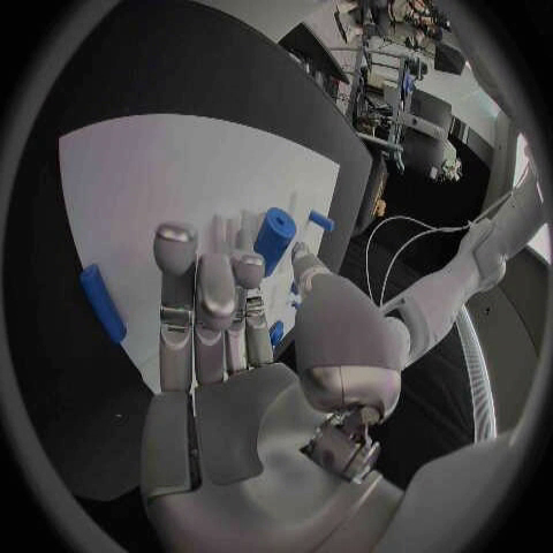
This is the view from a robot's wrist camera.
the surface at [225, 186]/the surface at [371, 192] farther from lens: surface at [371, 192]
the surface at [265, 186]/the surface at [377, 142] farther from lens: surface at [377, 142]
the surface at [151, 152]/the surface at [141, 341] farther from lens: surface at [141, 341]
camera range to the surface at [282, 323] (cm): 37.6
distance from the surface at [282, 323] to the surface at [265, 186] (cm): 28.0
